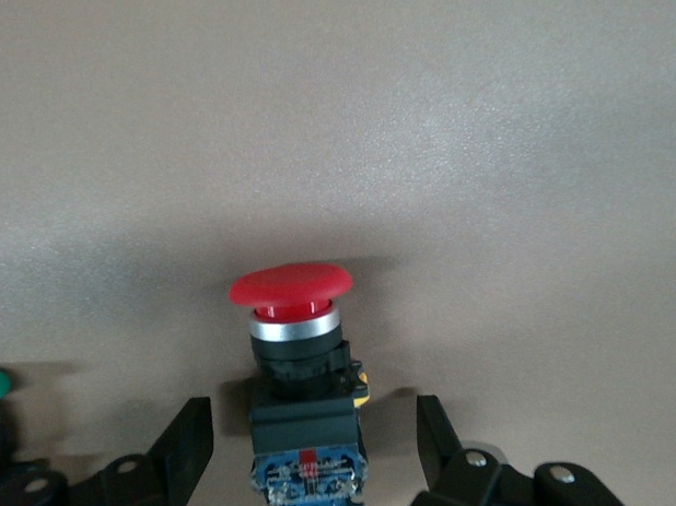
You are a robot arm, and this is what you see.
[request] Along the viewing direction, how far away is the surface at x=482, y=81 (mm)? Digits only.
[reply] 145
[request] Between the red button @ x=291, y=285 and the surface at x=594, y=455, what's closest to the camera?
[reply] red button @ x=291, y=285
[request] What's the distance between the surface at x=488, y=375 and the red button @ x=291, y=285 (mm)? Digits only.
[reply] 84
